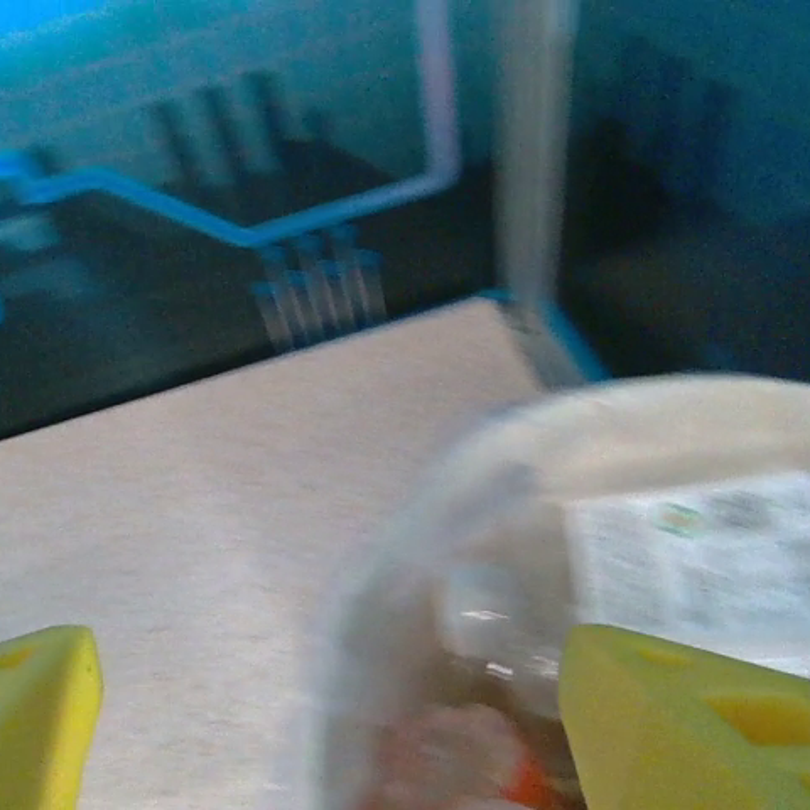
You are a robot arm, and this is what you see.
how far in front of the tool tip is the bin seen at [653, 405], along the approach
Use a full sentence.
Answer:
Only counting the approach direction, the bin seen at [653, 405] is forward of the fingertip plane by 16.6 cm.
How big is the sideways gap from the hand to the bin seen at [653, 405], and which way? Use a full sentence.
Answer:
The left/right displacement of the bin seen at [653, 405] relative to the tool tip is 13.0 cm to the right.
